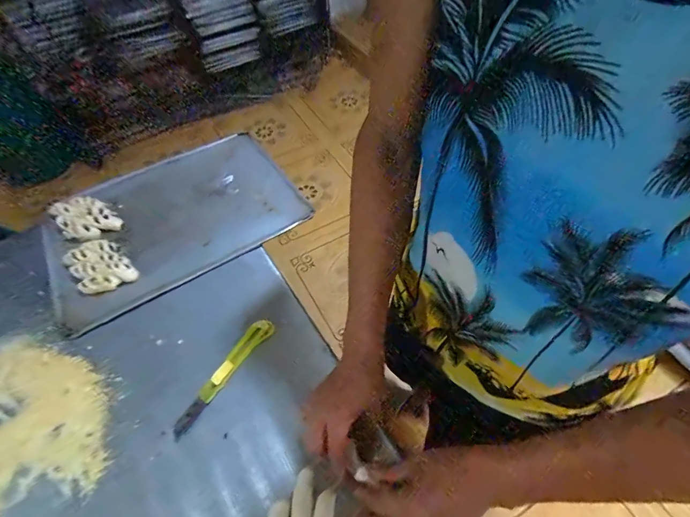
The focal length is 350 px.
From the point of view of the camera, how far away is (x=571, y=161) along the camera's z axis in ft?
0.73

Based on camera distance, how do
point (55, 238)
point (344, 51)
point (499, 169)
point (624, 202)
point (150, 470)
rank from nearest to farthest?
point (624, 202) → point (499, 169) → point (150, 470) → point (55, 238) → point (344, 51)

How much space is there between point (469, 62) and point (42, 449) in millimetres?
648

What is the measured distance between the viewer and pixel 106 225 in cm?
63.5

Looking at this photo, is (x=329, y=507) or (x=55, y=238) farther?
(x=55, y=238)

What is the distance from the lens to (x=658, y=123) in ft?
0.59

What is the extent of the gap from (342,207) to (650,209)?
1558mm

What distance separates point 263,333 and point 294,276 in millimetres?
948

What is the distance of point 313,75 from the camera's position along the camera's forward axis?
6.756 feet

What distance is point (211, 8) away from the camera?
1.53m

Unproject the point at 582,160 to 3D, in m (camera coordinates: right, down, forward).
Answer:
(0.146, -0.061, 0.217)

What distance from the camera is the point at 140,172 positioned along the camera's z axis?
71.6cm

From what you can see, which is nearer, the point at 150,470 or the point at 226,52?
the point at 150,470

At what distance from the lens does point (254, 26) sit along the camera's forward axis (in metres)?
1.76

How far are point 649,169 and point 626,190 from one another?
0.02 metres

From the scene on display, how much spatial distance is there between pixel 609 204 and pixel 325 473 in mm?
401

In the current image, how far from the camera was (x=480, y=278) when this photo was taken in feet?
1.14

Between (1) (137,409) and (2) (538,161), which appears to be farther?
(1) (137,409)

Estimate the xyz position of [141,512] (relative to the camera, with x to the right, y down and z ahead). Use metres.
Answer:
(-0.244, 0.306, 0.423)

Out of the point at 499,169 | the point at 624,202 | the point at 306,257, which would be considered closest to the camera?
the point at 624,202

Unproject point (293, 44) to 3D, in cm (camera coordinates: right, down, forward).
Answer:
(-26.3, -109.1, 179.3)

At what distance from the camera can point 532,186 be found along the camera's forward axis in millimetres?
253

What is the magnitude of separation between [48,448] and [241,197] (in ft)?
1.59
